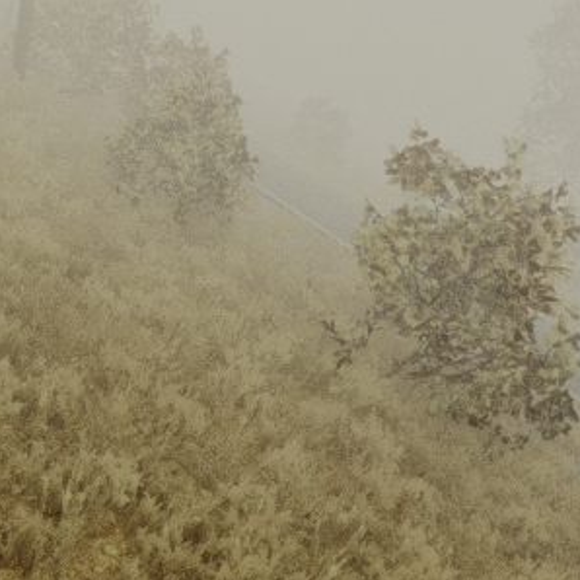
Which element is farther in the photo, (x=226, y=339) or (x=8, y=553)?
(x=226, y=339)

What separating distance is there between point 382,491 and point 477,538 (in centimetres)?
91

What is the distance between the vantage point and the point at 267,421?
607 centimetres

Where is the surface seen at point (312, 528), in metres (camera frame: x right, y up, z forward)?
(0.20, -2.03, 5.34)

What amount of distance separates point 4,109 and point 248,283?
6.02 metres

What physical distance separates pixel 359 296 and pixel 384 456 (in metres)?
5.47

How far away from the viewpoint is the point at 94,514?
14.4ft

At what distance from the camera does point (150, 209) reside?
10144 millimetres

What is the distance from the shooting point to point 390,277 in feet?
24.3

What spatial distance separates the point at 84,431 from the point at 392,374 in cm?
534

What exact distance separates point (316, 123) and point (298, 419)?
1023 inches

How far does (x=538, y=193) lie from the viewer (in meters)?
7.72

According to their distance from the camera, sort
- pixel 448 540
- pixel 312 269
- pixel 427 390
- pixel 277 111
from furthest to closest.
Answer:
pixel 277 111
pixel 312 269
pixel 427 390
pixel 448 540

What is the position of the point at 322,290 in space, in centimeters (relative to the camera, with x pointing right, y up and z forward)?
(54, -1, 1039)

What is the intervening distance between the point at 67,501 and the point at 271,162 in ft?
59.1

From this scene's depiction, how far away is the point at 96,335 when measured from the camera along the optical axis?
17.8 feet

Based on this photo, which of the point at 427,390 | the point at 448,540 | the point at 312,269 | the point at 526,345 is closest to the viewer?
the point at 448,540

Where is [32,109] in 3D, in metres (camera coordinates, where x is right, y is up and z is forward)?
(-5.19, 3.64, 12.62)

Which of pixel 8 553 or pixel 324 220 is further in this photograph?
pixel 324 220

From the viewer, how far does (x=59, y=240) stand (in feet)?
23.8

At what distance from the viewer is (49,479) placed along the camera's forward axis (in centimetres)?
420

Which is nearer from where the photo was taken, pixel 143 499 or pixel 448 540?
pixel 143 499

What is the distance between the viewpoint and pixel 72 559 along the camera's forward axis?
12.8 feet
